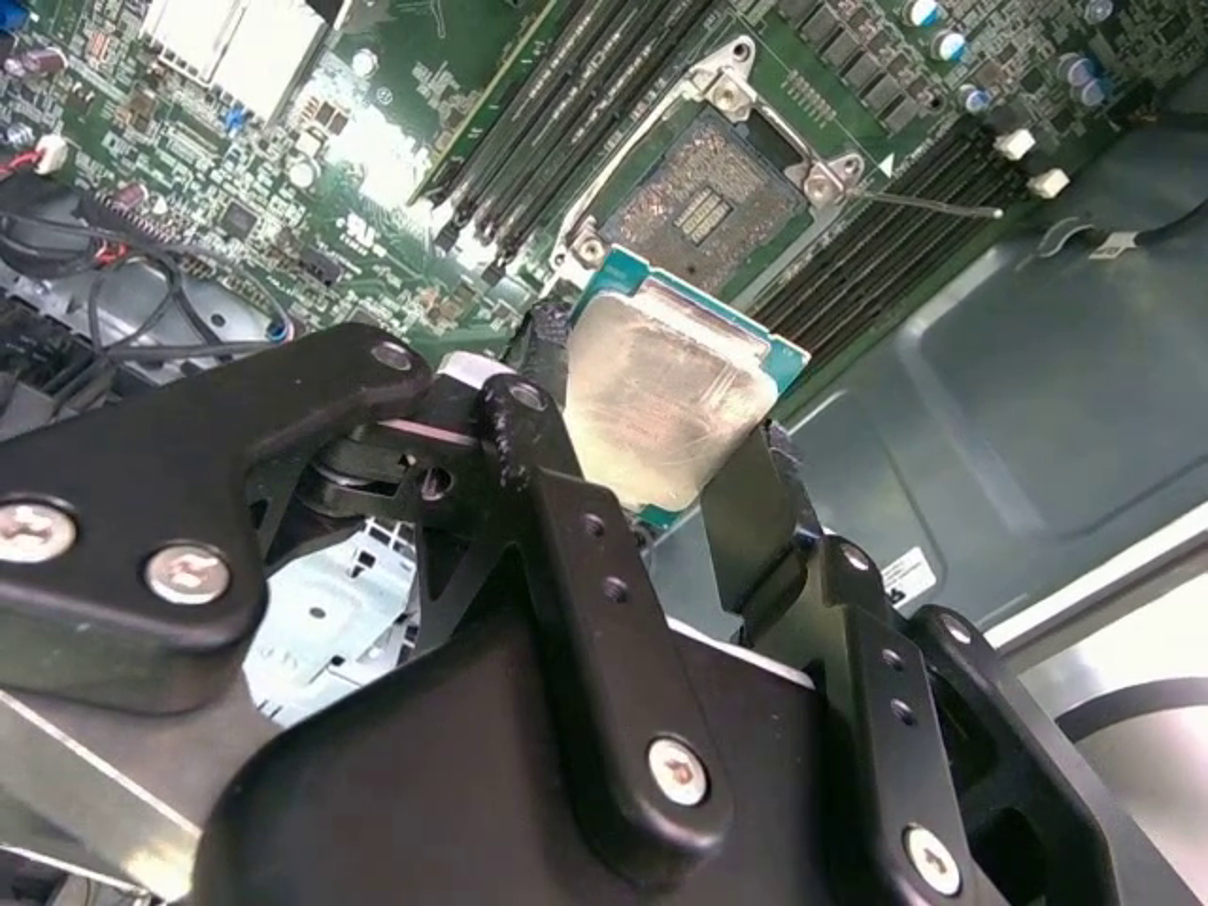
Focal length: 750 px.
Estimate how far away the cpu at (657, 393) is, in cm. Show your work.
True size: about 4.1 cm
Opposite edges: (567, 337), (737, 443)
Size in the image = sqrt((737 - 567)^2 + (443 - 337)^2) = 200 px
Distance = focal length * true size / size in the image = 750 * 4.1 / 200 = 15.4 cm
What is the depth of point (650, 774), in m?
0.060
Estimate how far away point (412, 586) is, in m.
0.277
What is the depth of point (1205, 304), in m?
0.202
